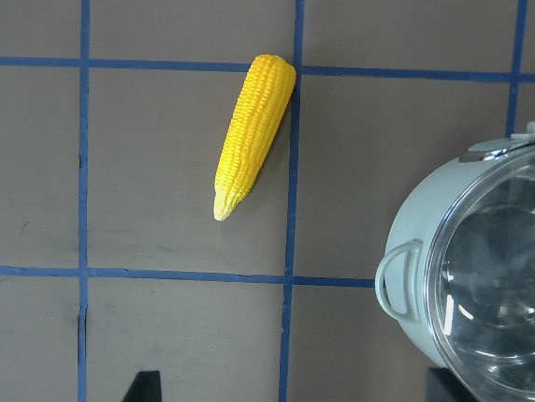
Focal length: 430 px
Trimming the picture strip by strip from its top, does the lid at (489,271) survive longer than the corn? yes
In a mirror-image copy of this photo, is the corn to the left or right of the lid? right
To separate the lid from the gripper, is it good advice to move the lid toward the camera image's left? no
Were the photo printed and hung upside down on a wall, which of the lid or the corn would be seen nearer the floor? the corn
